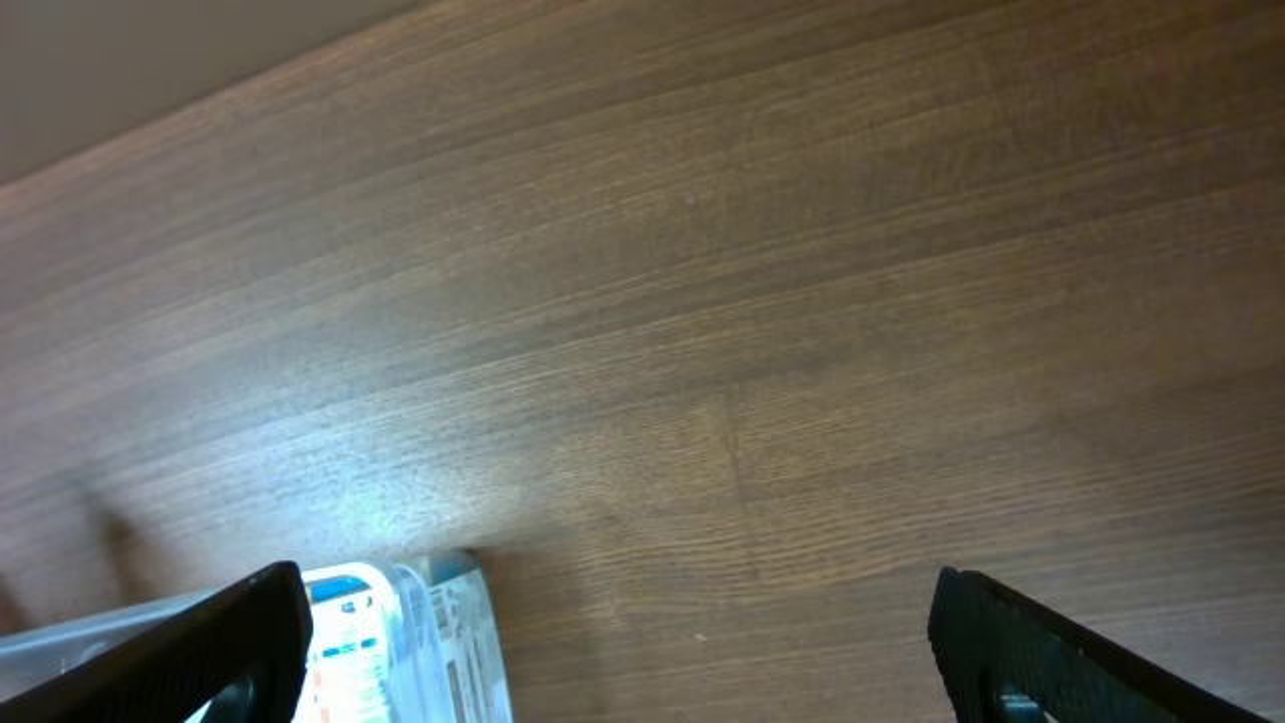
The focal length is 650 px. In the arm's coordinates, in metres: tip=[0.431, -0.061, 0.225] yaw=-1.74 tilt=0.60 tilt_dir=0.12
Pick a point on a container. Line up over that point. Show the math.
Container: pixel (404, 649)
Where the gripper would land: (731, 498)
Error right in the picture ≈ -0.133 m
Error up in the picture ≈ -0.060 m
Picture right, in the arm's axes = (cos(yaw), sin(yaw)) = (cos(-1.74), sin(-1.74)) = (-0.168, -0.986)
Picture up, in the arm's axes = (-sin(yaw), cos(yaw)) = (0.986, -0.168)
Move = error right * picture right + error up * picture up = -0.133 * (-0.168, -0.986) + (-0.060) * (0.986, -0.168) = (-0.037, 0.141) m
Goal = tip + move = (0.431, -0.061) + (-0.037, 0.141) = (0.394, 0.080) m
Length of the move = sqrt((-0.037)^2 + 0.141^2) = 0.146 m
Lined up before moving (within 0.02 m)? 0.146 >= 0.02, so no
